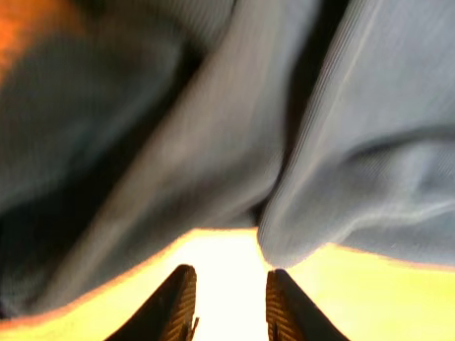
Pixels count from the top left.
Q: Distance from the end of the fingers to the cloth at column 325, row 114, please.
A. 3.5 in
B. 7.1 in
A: A
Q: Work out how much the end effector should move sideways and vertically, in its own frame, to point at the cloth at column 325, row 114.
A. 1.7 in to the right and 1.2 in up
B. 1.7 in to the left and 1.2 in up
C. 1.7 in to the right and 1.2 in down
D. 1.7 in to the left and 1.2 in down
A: A
